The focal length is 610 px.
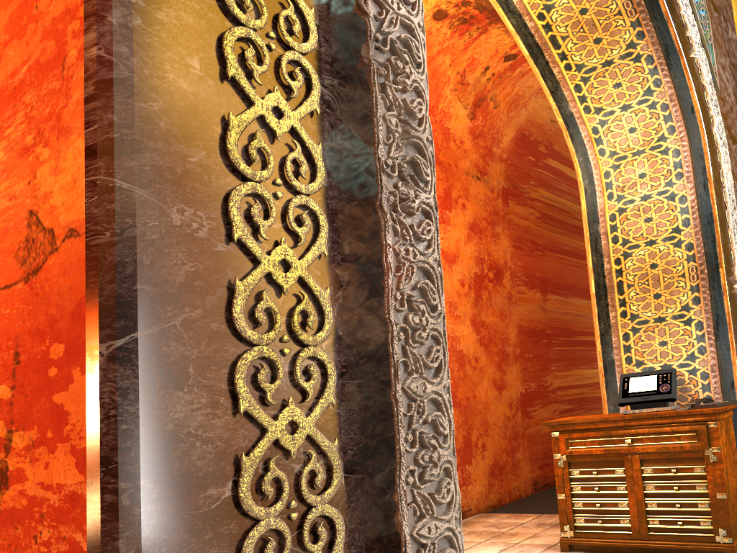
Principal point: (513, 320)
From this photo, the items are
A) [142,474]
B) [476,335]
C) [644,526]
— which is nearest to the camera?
[142,474]

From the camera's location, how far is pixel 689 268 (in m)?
4.90

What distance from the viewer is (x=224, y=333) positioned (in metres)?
1.19

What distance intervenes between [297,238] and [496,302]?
21.2 feet

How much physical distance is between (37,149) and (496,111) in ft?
23.2

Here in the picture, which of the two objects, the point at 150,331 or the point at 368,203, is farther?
the point at 368,203

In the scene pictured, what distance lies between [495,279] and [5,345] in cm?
672

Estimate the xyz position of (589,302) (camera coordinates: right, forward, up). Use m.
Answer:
(1.20, 10.15, 0.30)

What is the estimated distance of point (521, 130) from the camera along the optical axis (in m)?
8.40

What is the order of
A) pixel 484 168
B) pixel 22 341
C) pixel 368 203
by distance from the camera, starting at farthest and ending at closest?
1. pixel 484 168
2. pixel 368 203
3. pixel 22 341

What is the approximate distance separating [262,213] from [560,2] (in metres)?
3.93

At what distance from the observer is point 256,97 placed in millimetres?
1309

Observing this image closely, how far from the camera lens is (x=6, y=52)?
130 cm

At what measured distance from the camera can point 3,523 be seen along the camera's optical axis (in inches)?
46.3

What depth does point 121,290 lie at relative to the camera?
1044 mm

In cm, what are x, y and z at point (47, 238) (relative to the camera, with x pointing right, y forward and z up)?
(-87, 114, 15)

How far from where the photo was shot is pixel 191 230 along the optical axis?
3.80 ft

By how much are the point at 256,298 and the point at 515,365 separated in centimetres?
678

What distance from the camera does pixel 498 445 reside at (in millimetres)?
7408

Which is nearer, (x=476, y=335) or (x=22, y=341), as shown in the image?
(x=22, y=341)

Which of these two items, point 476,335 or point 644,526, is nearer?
point 644,526

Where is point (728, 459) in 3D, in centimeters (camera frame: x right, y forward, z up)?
(154, 441, -100)

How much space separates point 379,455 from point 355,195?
2.11ft
